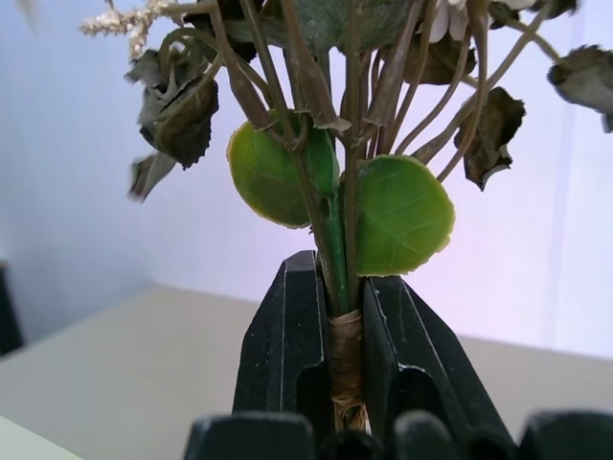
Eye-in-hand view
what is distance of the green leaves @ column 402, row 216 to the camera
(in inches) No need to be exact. 3
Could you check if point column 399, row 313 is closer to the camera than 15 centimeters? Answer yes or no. yes
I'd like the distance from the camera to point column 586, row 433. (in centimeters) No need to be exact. 4
